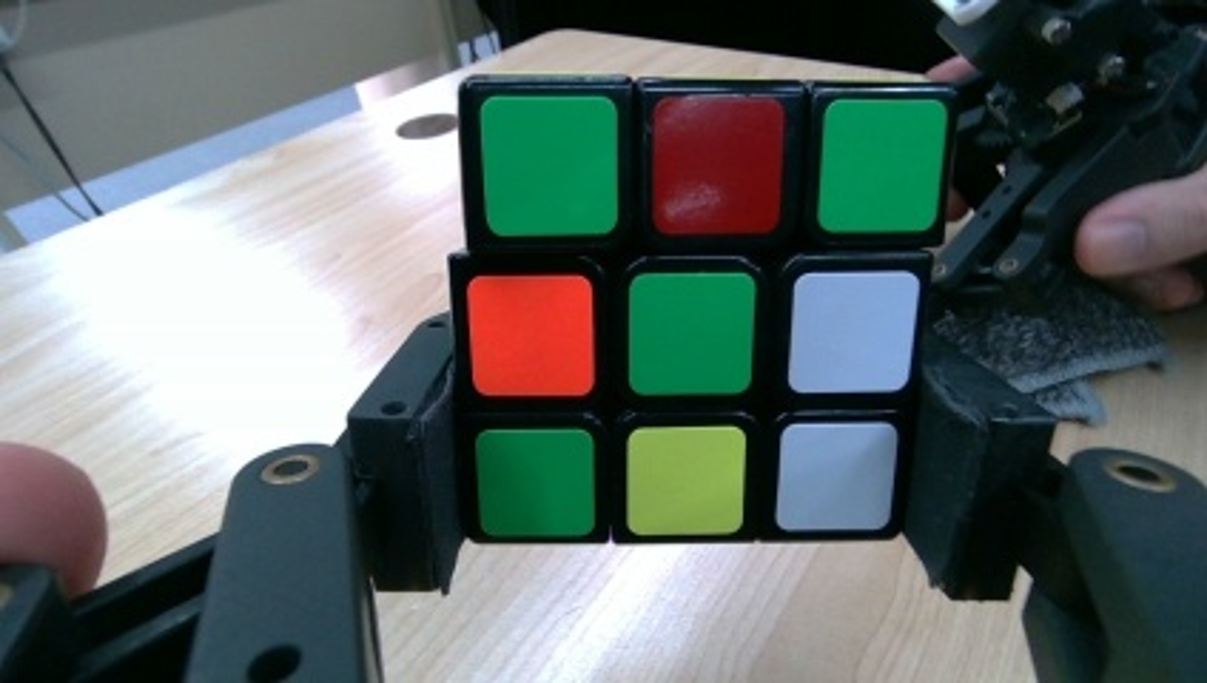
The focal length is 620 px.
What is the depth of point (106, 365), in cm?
27.4
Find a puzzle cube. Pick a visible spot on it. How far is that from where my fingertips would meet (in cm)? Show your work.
Where the fingertips would meet: pixel (655, 382), depth ≈ 11.4 cm
Puzzle cube: pixel (693, 305), depth ≈ 8.0 cm
Forward = object depth − fingertip depth = 8.0 − 11.4 = -3.4 cm
Right of the fingertips ≈ 0.2 cm
Down from the fingertips ≈ -1.2 cm
Distance = √(forward² + right² + down²) = √((-3.4)² + 0.2² + (-1.2)²) = 3.6 cm
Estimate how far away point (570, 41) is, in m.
0.611
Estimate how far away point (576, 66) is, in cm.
54.8
